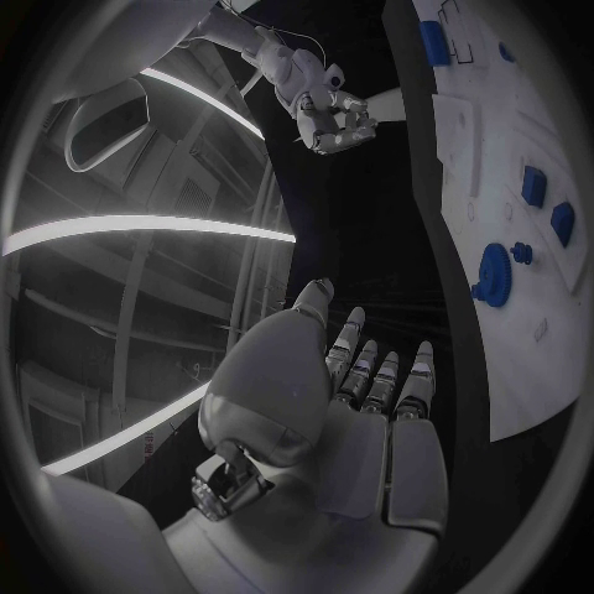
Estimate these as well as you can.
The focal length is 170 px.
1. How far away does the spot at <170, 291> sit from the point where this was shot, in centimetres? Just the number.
167.5
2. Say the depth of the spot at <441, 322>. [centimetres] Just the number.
74.3
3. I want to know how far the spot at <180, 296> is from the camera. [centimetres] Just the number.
177.5
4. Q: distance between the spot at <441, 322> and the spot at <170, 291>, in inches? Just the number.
100.7
